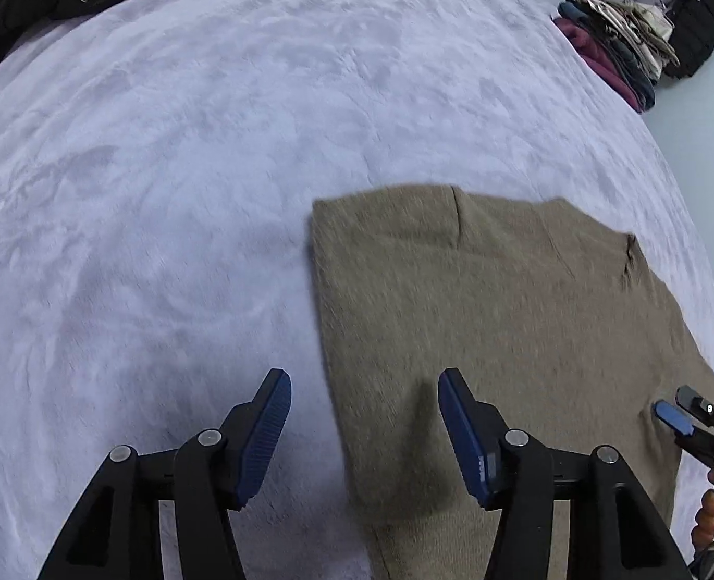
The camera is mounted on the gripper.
extra depth of the flat olive-brown knitted sweater at (508, 311) over the lilac plush blanket at (180, 196):
35 mm
depth at the bed at (205, 170):
156 mm
farthest of the spot at (609, 284) and the spot at (107, 394):
the spot at (609, 284)
the spot at (165, 454) depth from viewpoint:
71 mm
the spot at (180, 131) distance from viewpoint:
158 mm
the spot at (423, 138) depth from viewpoint:
209 mm
distance the bed at (205, 170) to the lilac plush blanket at (180, 196):
21 mm
